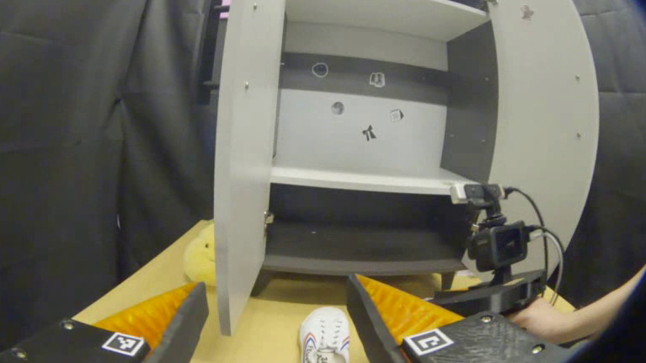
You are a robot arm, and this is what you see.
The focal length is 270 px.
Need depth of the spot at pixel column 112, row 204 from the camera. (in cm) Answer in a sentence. The distance from the camera to the spot at pixel column 112, row 204 comes out to 79.2 cm.
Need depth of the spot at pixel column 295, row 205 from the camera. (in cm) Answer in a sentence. The distance from the camera to the spot at pixel column 295, row 205 comes out to 77.4 cm.
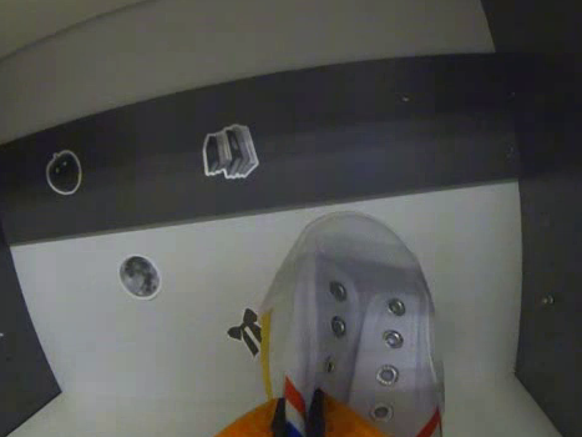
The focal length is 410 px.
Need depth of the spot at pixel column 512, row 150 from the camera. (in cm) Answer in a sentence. The distance from the camera to the spot at pixel column 512, row 150 comes out to 28.1 cm.
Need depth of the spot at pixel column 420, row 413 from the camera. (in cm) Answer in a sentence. The distance from the camera to the spot at pixel column 420, row 413 comes out to 13.5 cm.
